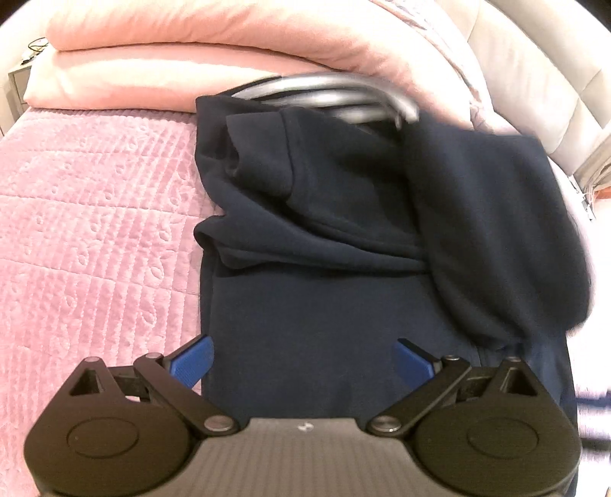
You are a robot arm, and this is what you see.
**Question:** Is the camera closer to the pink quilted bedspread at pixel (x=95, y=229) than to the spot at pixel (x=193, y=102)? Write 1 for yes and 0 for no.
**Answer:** 1

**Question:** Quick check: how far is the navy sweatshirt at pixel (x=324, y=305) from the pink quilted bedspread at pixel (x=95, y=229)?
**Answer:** My estimate is 20 centimetres.

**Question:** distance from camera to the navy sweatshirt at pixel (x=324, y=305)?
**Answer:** Around 20 centimetres.

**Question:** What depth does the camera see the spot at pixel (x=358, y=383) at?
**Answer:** The camera is 19 centimetres from the spot at pixel (x=358, y=383).

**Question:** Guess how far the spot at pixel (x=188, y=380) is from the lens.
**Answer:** 10 centimetres, roughly.

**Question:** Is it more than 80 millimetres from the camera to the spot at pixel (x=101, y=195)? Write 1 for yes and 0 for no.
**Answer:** 1

